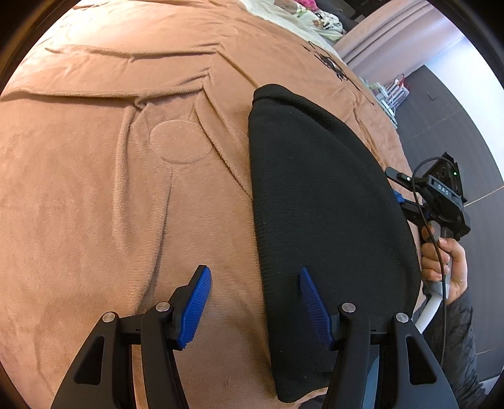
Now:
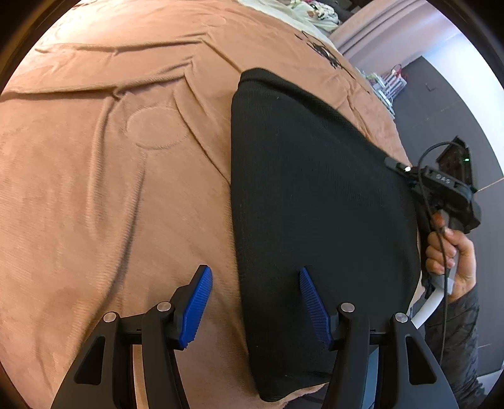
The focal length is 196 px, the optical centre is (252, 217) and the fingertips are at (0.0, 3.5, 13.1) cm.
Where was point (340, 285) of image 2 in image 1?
[346, 287]
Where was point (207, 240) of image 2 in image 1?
[232, 254]
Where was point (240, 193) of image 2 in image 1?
[260, 207]
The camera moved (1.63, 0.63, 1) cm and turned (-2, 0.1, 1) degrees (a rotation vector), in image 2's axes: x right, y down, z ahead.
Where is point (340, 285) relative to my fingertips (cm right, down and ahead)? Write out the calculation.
In image 1: (346, 287)
Lens distortion: too large to triangulate
Estimated depth: about 14.8 cm
Right of the camera: about 7.5 cm
Down from the camera: about 5.9 cm
Offset = (right, down, depth) - fingertips = (7.5, 5.9, 14.8) - (0.0, 3.5, 13.1) = (7.5, 2.4, 1.7) cm
If I closed now, would that point be between the fingertips? no
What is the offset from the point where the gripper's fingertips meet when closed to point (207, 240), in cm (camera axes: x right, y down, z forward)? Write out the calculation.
In image 1: (232, 254)
Lens distortion: small
Corrected for the turn = (232, 254) rotated by (2, -0.1, -1) degrees = (232, 247)
Parallax in x = 232 - 207 = 25 px
Pixels from centre = 232 - 252 = -20 px
Depth = (focal length * move right - pixels from centre * move ahead) / parallax = (196 * 1.63 - (-20) * 1) / 25 = (319.48 - (-20)) / 25 = 339.48 / 25 = 13.6 cm
Right of the camera = (x - centre x) * depth / focal length = (207 - 252) * 13.6 / 196 = -3.1 cm
Down from the camera = (y - centre y) * depth / focal length = (240 - 217) * 13.6 / 196 = 1.6 cm
Offset = (right, down, depth) - fingertips = (-3.1, 1.6, 13.6) - (0.0, 3.5, 13.1) = (-3.1, -1.9, 0.5) cm
If I closed now, would that point be between the fingertips? maybe
